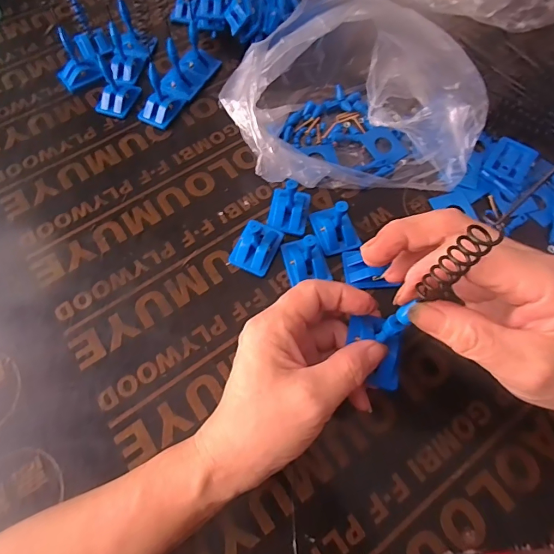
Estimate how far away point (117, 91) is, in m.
0.406
